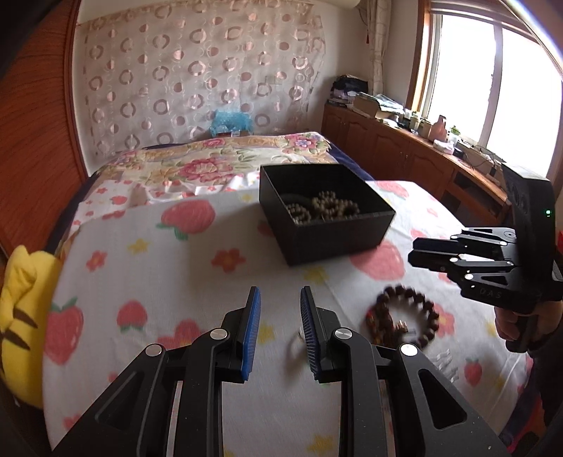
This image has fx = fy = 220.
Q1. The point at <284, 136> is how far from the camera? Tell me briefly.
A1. The point at <284, 136> sits 134.2 centimeters from the camera.

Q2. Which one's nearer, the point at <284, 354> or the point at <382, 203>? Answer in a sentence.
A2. Comparing how far the point at <284, 354> and the point at <382, 203> are from the camera, the nearer is the point at <284, 354>.

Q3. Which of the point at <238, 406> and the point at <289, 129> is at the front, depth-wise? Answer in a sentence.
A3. Of the point at <238, 406> and the point at <289, 129>, the camera is closer to the point at <238, 406>.

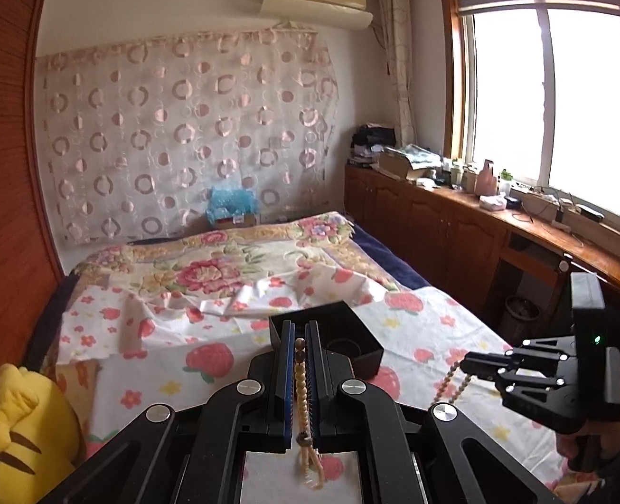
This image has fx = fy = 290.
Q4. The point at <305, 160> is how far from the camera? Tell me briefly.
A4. The point at <305, 160> sits 223.5 centimeters from the camera.

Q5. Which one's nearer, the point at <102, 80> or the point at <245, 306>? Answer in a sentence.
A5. Comparing how far the point at <102, 80> and the point at <245, 306> are from the camera, the nearer is the point at <245, 306>.

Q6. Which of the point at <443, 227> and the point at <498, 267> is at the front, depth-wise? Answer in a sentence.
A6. Of the point at <443, 227> and the point at <498, 267>, the camera is closer to the point at <498, 267>.

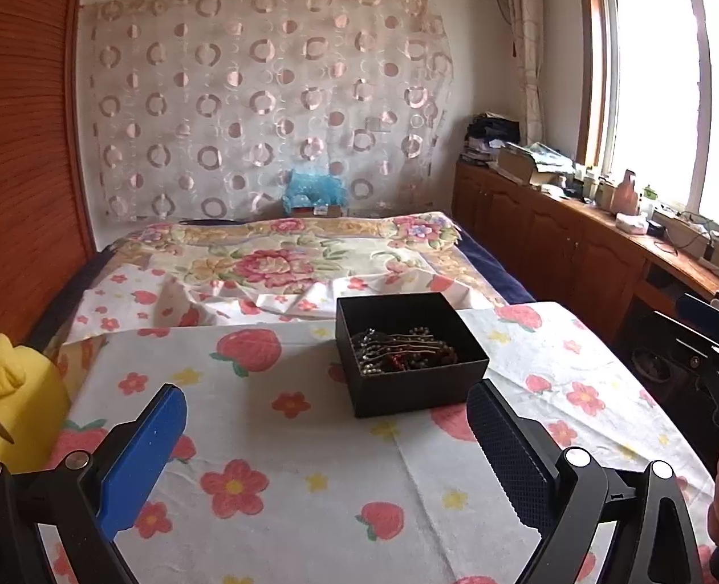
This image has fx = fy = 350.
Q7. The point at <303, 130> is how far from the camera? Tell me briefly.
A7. The point at <303, 130> sits 194.7 centimeters from the camera.

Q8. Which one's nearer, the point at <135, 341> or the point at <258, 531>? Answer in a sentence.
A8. Comparing how far the point at <135, 341> and the point at <258, 531> are from the camera, the nearer is the point at <258, 531>.

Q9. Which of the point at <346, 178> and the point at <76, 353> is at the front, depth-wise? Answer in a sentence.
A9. Of the point at <346, 178> and the point at <76, 353>, the camera is closer to the point at <76, 353>.

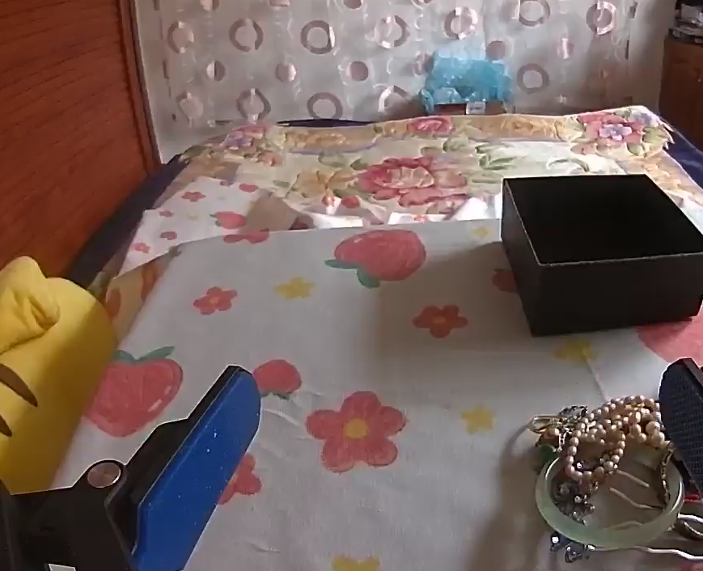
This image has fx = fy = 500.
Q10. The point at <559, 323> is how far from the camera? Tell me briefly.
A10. The point at <559, 323> sits 30.0 centimeters from the camera.

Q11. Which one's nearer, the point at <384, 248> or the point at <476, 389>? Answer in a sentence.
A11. Comparing how far the point at <384, 248> and the point at <476, 389> are from the camera, the nearer is the point at <476, 389>.

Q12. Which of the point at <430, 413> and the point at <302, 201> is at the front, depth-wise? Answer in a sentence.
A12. Of the point at <430, 413> and the point at <302, 201>, the camera is closer to the point at <430, 413>.

